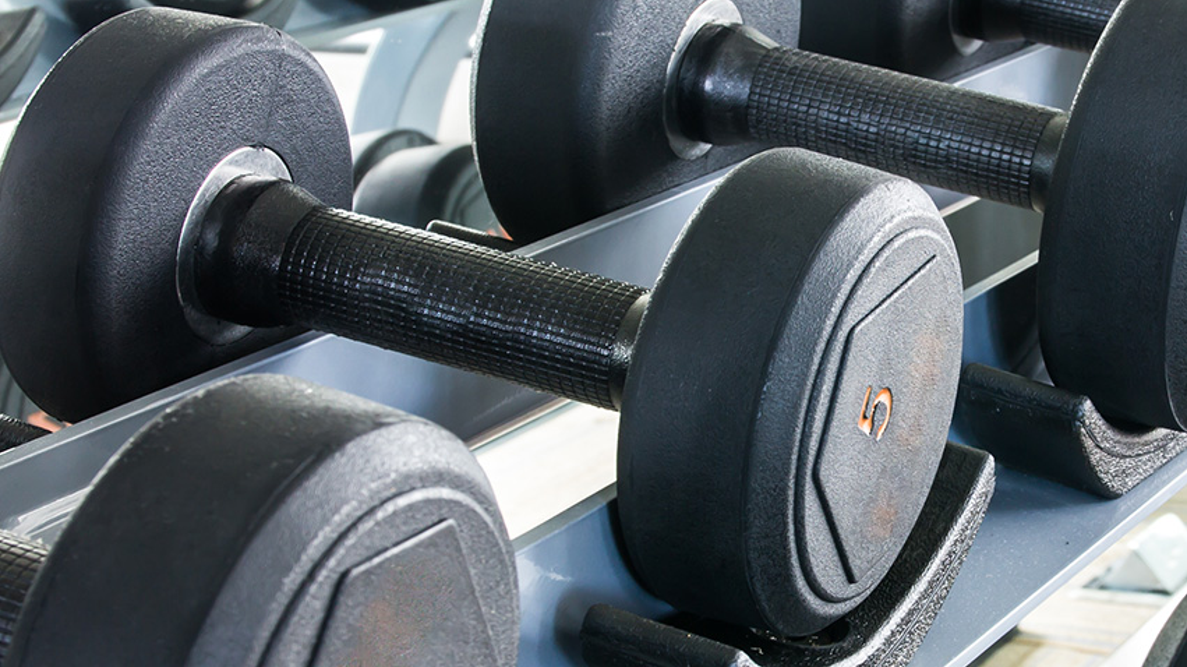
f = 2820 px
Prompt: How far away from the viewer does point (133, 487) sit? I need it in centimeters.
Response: 53.1

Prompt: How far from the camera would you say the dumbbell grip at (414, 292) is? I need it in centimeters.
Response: 71.2

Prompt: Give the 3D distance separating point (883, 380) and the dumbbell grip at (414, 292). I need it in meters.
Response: 0.132

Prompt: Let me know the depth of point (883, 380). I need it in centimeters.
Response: 65.3

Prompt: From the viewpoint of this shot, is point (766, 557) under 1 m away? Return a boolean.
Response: true

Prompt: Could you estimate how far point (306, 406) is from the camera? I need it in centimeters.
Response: 54.0

